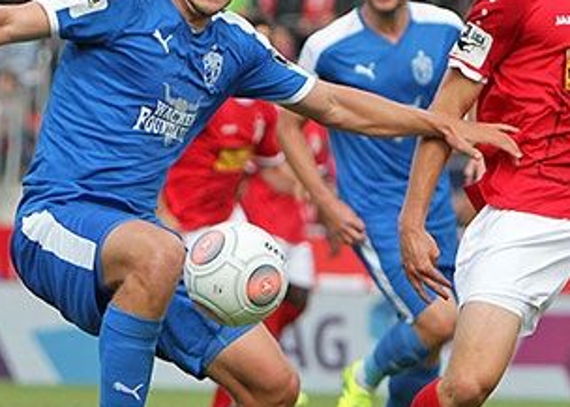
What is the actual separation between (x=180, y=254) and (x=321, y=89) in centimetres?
154

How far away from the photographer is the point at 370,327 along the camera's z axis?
41619mm

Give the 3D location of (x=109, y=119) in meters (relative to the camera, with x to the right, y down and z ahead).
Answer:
(-0.60, -0.29, 18.03)

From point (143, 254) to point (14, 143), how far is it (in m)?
38.1

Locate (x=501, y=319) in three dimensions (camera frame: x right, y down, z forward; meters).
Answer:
(0.73, 0.39, 17.68)

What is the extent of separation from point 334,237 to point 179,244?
23.6 ft

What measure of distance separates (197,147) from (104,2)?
42.8 feet

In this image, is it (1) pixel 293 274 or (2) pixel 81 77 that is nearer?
(2) pixel 81 77

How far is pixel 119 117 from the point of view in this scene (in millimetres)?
18030

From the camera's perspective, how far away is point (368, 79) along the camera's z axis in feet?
85.8

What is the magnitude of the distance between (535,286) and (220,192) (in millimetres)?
13354

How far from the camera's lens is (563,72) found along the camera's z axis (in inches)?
704

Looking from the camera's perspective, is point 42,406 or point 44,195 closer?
point 44,195

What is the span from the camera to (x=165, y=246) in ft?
56.9

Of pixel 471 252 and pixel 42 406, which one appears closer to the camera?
pixel 471 252

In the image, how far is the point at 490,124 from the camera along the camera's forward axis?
18.0 m

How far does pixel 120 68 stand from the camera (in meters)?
18.1

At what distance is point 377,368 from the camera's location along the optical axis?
26417 mm

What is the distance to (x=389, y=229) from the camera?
2640 cm

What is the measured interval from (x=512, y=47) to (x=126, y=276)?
5.41 feet

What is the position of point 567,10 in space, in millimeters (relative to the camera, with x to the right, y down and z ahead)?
(963, -659, 17860)
